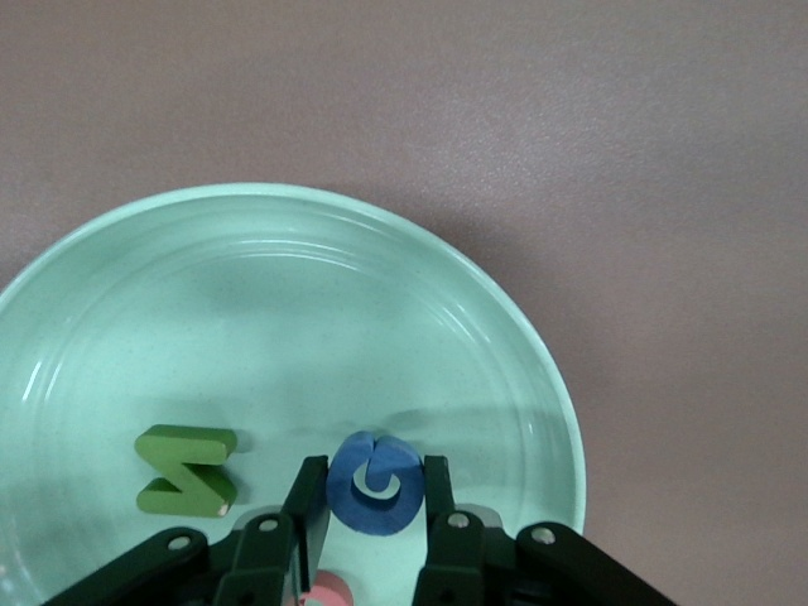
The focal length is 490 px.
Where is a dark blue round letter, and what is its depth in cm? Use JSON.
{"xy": [373, 485], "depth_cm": 14.7}
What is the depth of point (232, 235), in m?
0.150
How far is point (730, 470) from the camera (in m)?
0.175
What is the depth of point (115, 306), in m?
0.157
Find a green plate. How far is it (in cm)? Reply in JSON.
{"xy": [530, 365], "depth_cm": 14.4}
